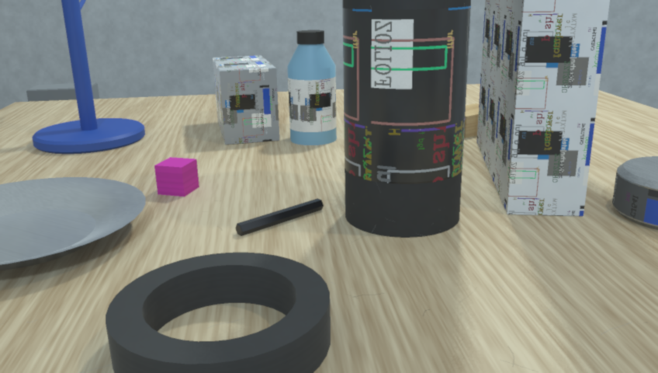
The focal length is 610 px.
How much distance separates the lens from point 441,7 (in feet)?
1.260

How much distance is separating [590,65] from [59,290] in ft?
1.246

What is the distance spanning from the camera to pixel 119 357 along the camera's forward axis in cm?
27.2

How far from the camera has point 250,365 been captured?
0.847 feet

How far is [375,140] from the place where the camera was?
41.5cm

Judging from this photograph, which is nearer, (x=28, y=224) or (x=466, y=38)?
(x=466, y=38)

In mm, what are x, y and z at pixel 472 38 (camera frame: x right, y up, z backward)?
(654, 676, -2785)

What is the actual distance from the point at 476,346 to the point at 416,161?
14.7 centimetres

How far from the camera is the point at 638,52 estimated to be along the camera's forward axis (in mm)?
2713

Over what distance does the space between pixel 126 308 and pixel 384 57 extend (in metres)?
0.219

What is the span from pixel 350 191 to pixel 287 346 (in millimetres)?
196

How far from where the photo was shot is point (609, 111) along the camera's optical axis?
81.0 cm

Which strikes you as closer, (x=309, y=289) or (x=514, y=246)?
(x=309, y=289)

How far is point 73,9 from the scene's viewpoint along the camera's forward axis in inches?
26.05

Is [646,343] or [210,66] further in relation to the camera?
[210,66]

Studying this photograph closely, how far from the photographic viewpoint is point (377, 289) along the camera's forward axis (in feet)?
1.182

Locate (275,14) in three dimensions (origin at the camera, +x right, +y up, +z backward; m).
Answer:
(-0.254, 0.808, -2.865)
